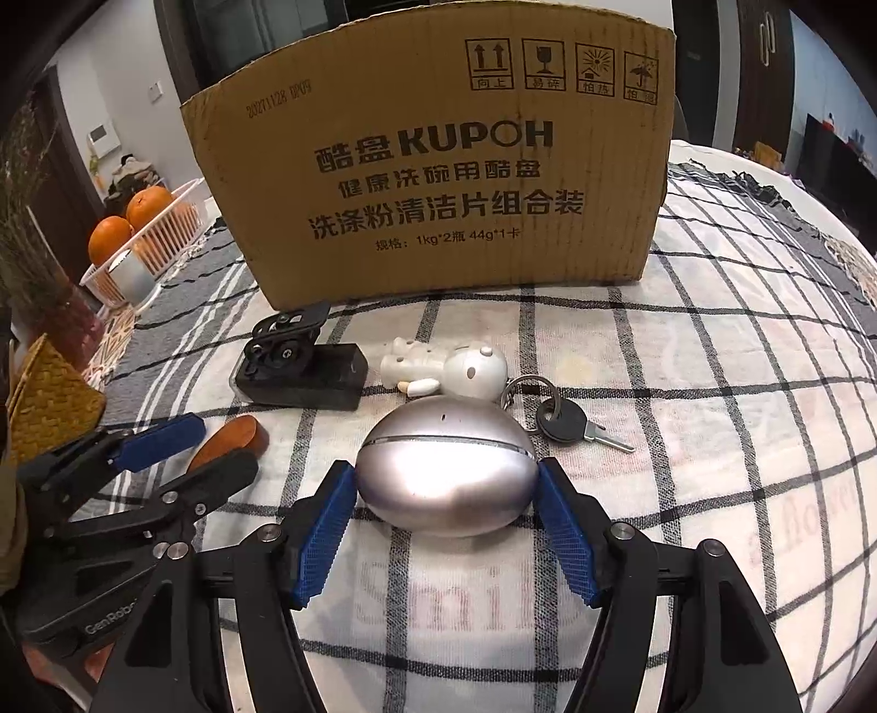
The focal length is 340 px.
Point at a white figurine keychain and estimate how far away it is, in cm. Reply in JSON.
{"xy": [473, 369], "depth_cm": 12.4}
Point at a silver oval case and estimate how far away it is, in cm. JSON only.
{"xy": [445, 466], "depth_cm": 10.0}
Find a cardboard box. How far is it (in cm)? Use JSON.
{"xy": [455, 145], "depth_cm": 11.6}
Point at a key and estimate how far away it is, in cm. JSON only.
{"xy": [570, 426], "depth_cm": 12.6}
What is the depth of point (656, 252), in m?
0.193
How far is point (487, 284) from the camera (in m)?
0.180
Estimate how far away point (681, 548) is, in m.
0.064
